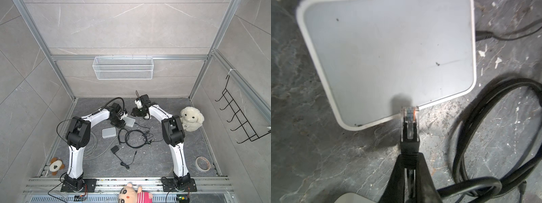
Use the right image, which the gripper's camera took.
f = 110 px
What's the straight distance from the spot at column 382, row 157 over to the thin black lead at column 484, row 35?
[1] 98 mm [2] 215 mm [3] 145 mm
3
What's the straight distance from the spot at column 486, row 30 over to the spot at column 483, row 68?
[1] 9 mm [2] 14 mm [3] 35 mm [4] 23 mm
3
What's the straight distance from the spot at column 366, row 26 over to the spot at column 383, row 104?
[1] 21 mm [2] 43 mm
2
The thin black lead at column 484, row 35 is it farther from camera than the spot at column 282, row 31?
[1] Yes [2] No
1
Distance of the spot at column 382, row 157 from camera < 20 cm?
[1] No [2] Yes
2
